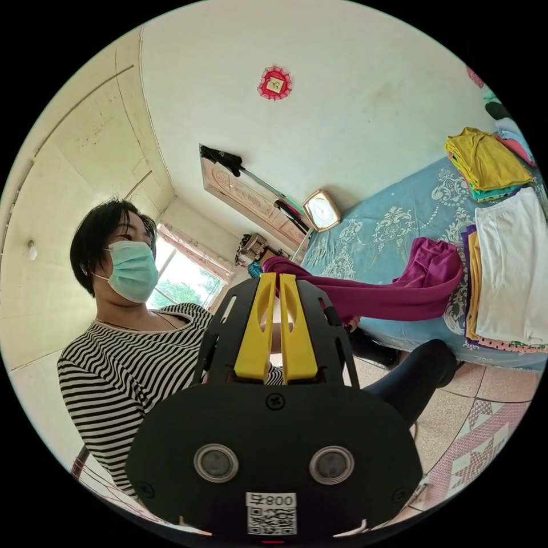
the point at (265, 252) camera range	2.69 m
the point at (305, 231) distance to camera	1.64 m
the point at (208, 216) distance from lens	3.16 m
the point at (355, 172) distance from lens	0.87 m
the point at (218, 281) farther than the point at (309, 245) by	1.74 m
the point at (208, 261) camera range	3.08 m
